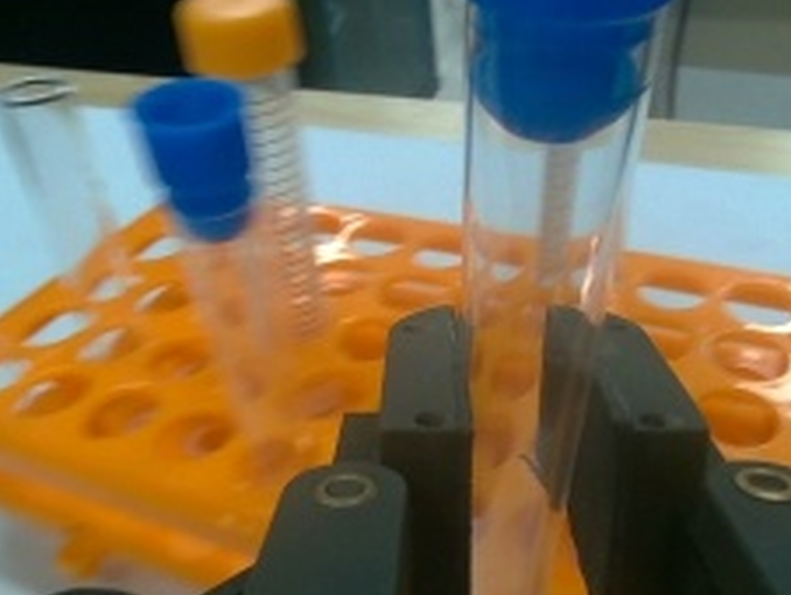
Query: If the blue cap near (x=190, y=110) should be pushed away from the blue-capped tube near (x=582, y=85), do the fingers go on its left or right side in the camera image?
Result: Right
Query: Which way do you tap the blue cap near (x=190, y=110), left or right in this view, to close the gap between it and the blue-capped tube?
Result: Right
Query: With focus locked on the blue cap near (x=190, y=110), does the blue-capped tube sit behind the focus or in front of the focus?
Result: In front of the focus
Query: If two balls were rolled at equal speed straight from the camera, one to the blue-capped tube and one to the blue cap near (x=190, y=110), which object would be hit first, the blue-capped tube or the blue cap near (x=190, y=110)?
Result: The blue-capped tube
